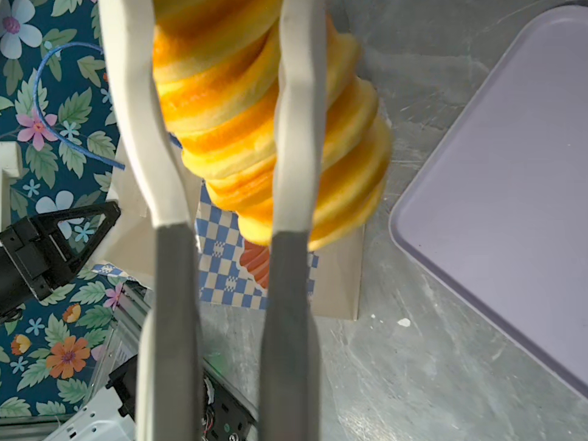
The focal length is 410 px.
What's the length of the vector from the surface at <182, 189> to the surface at <352, 302>? In centimeters, please.
44.5
What's the length of the vector from the surface at <75, 264> to the surface at <380, 309>? In centimeters, please.
33.8
What's the length of the vector from the surface at <467, 421> to the surface at <234, 276>? In centimeters, please.
26.6
depth of the surface at <352, 302>
In centimeters, please.
50.2
From the camera, how far is the surface at <182, 189>? In centimeters, please.
7.6
Let me know the depth of the surface at <380, 309>. In centimeters, please.
49.7
